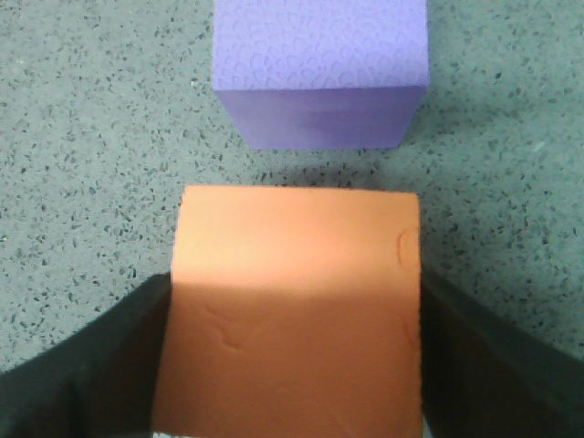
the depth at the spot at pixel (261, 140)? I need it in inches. 6.8
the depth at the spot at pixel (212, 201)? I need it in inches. 4.4
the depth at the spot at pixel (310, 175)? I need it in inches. 7.2
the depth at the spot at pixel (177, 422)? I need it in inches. 3.8
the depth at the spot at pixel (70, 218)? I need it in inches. 7.5
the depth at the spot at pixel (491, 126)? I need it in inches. 7.1
